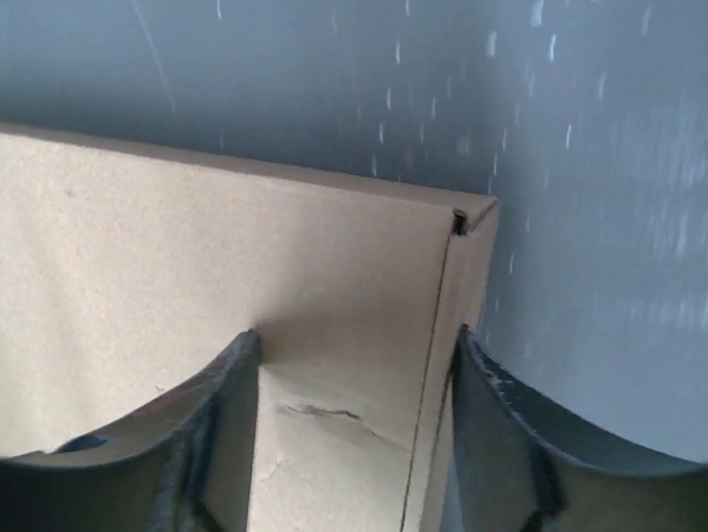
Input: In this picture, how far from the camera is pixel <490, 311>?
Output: 7.2 inches or so.
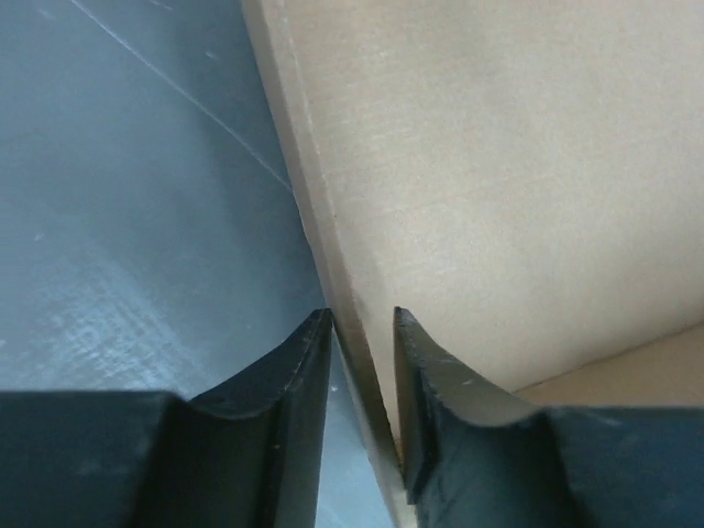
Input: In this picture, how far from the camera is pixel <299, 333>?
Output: 4.7 inches or so.
